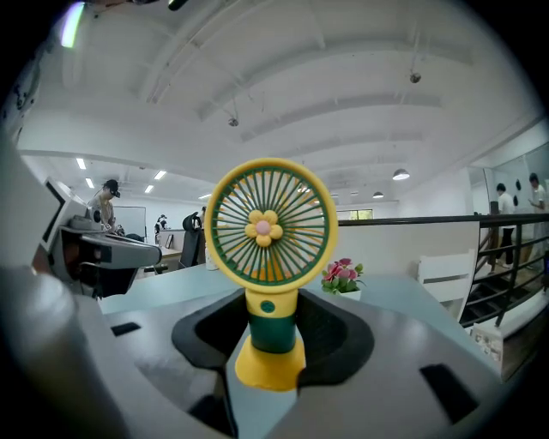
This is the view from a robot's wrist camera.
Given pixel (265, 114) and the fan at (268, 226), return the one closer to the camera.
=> Between pixel (265, 114) and the fan at (268, 226), the lens is nearest to the fan at (268, 226).
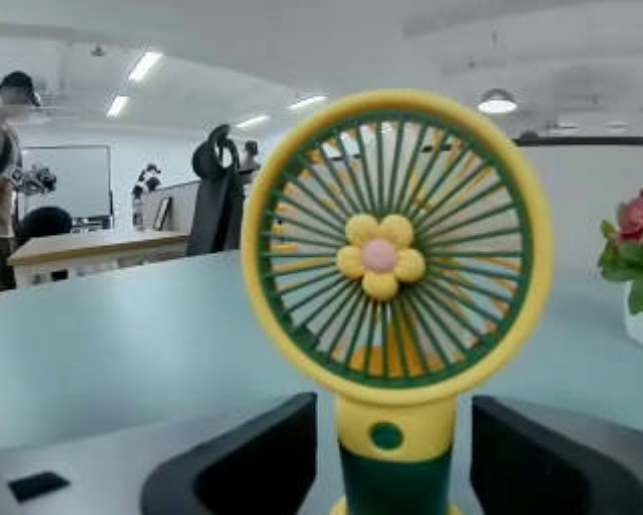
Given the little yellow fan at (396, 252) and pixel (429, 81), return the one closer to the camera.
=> Between the little yellow fan at (396, 252) and pixel (429, 81), the lens is nearest to the little yellow fan at (396, 252).
